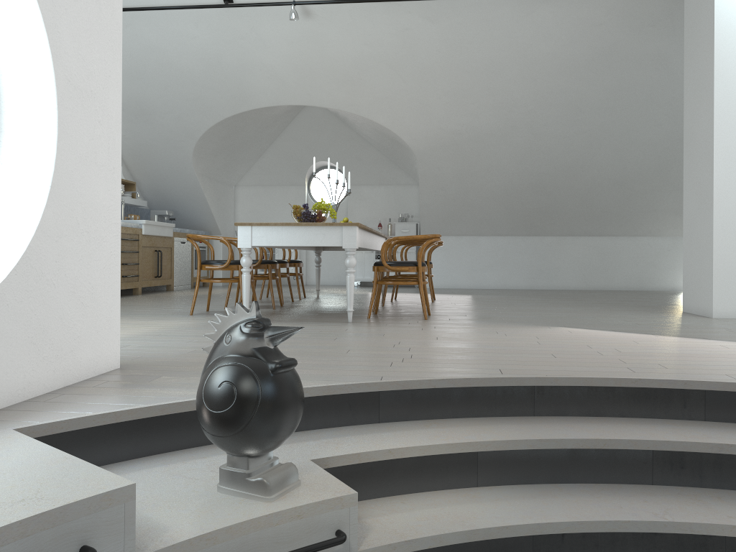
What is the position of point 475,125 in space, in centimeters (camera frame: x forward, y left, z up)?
(898, -152, 185)

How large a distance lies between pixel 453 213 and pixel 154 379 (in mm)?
8271

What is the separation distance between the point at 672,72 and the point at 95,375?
7841mm

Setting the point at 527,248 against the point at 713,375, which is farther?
the point at 527,248

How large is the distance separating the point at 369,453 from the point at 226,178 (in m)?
9.75

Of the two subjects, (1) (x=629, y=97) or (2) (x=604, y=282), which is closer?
(1) (x=629, y=97)

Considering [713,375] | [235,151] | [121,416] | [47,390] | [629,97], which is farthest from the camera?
[235,151]

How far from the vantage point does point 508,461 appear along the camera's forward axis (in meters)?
2.44

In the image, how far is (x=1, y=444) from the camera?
175 cm

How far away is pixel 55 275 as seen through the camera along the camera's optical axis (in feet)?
8.09

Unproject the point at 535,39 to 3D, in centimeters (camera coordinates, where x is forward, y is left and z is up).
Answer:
(781, -206, 267)

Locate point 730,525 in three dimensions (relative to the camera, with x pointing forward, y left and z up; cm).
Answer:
(209, -119, -88)

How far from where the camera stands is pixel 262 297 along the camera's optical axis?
815 centimetres

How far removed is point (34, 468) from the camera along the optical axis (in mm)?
1553

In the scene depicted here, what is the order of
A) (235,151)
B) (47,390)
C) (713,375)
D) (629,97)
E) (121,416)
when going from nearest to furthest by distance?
1. (121,416)
2. (47,390)
3. (713,375)
4. (629,97)
5. (235,151)

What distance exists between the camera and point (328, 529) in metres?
1.83

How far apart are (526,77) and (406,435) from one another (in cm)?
680

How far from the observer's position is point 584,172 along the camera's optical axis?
377 inches

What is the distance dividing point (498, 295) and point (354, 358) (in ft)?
20.2

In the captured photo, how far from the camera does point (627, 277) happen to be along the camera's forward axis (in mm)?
10706

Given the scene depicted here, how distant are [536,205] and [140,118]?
622 cm

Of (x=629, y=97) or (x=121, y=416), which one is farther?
(x=629, y=97)

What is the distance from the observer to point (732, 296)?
5.70 m
